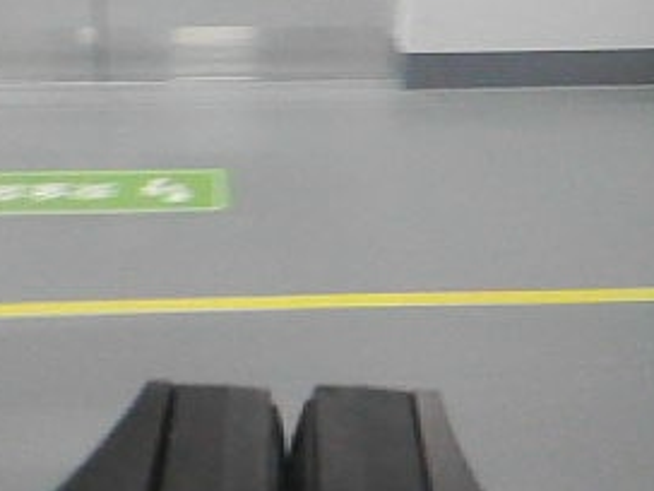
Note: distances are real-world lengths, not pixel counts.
Between point x=313, y=123 and point x=133, y=244, the distance is 0.98 m.
The vector from point x=284, y=167 to point x=169, y=237 has a length of 0.54 m.
In this image, the depth of point x=527, y=470 is roughly 1.78 m.
The scene depth at point x=494, y=56 is 3.60 m.
Seen from the camera, point x=284, y=167 lies at a depth of 3.00 m.
From the lens, point x=133, y=244 is about 2.51 m away.
